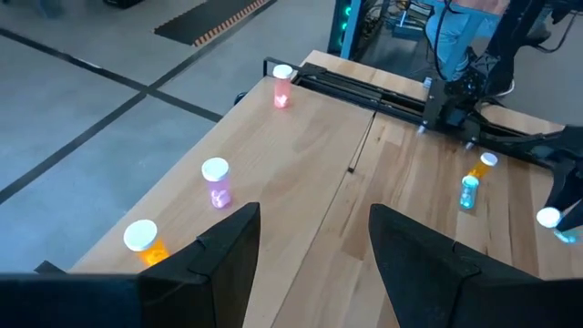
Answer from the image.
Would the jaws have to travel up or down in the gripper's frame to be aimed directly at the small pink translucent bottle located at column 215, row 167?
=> down
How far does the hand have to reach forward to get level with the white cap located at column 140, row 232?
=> 11.6 cm
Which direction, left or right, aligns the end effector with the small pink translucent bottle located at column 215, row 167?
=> left
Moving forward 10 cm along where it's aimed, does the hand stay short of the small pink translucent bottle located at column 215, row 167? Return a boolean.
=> true
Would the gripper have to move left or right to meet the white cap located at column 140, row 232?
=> left
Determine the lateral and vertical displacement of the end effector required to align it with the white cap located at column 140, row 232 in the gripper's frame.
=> left 13.9 cm, then down 8.1 cm
